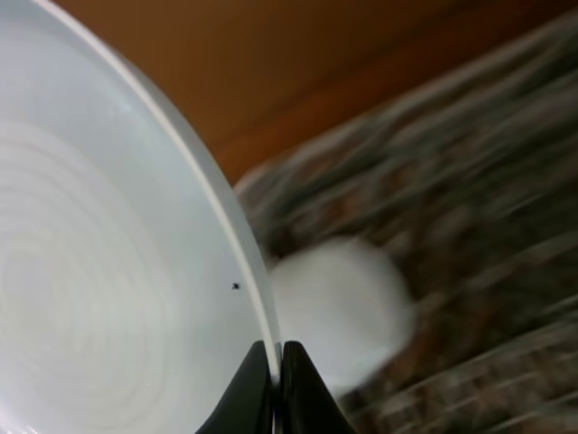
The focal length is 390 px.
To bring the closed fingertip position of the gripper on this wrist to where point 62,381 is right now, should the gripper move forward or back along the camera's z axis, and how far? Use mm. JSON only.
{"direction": "forward", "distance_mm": 28}

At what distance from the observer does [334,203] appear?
1.357 ft

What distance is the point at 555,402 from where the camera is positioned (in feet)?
1.05

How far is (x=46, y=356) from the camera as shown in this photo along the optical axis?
4.80 inches

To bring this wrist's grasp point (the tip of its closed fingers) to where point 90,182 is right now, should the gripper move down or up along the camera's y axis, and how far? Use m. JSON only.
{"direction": "up", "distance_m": 0.044}

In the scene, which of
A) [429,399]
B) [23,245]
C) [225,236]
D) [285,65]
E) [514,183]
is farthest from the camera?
[285,65]

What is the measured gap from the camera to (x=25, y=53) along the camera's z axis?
9.1 centimetres

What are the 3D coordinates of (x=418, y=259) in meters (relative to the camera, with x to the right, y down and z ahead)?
(0.123, 0.041, 0.376)

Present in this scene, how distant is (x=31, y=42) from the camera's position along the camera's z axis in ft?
0.29

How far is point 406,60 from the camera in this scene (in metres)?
0.43

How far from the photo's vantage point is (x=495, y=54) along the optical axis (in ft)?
1.15

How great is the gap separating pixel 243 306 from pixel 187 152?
38 millimetres

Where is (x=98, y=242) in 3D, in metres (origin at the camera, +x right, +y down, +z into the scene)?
(-0.052, 0.007, 0.104)

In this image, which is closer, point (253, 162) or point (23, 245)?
point (23, 245)

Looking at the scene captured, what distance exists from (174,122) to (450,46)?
0.42 meters

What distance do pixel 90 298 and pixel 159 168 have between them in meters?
0.05

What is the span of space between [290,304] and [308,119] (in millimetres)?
256

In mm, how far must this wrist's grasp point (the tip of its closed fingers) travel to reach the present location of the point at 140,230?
47

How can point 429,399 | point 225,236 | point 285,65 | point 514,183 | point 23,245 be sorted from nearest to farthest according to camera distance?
point 225,236, point 23,245, point 429,399, point 514,183, point 285,65

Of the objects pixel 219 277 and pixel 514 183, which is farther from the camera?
pixel 514 183

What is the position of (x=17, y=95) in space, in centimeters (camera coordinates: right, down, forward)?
(-6.9, -3.1, 9.6)

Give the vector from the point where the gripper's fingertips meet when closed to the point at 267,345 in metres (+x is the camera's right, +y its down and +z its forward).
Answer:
(-0.001, -0.007, -0.012)

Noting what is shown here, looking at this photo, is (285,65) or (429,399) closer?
(429,399)

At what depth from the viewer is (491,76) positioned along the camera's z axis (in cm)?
35.5

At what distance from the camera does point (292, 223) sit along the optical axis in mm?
418

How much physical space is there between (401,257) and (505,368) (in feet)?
0.41
